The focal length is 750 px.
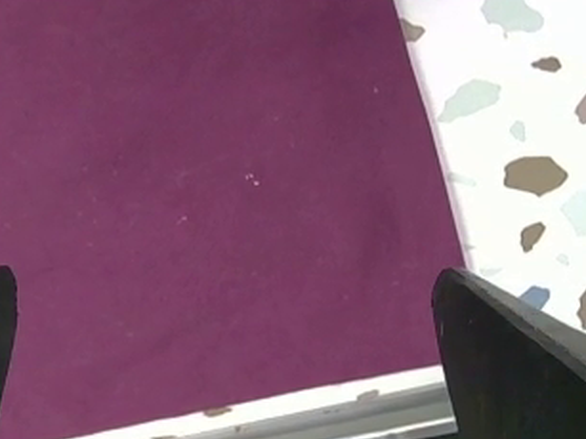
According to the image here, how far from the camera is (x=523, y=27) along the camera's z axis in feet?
0.751

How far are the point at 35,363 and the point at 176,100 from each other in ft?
0.466

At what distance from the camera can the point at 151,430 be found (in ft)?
1.123

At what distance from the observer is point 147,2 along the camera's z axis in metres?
0.221

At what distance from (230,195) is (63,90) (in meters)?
0.067

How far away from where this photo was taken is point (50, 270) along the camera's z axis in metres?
0.282

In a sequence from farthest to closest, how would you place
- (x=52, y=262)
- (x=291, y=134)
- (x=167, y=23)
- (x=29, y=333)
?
(x=29, y=333) > (x=52, y=262) > (x=291, y=134) > (x=167, y=23)

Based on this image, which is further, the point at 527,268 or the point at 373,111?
the point at 527,268

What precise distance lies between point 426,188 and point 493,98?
0.124 ft

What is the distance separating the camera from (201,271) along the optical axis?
283 mm

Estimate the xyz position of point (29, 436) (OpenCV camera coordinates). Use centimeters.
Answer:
(-12.3, 10.1, 34.2)

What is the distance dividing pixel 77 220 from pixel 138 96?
5.7cm

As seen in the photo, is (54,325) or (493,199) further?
(54,325)

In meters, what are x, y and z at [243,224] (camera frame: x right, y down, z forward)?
(-0.018, 0.002, 0.270)

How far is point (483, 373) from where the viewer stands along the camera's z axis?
0.407ft

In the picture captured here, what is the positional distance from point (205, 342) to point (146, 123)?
0.102m

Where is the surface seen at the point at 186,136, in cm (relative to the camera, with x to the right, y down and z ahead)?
(-3.6, -2.8, 24.8)

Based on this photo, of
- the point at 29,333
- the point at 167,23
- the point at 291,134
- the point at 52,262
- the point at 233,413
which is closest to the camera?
the point at 167,23

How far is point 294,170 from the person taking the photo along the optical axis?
10.10 inches

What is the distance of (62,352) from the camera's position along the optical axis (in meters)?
0.308

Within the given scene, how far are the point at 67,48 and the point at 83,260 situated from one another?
8.6 centimetres

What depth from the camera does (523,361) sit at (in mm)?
108

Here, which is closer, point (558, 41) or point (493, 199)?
point (558, 41)
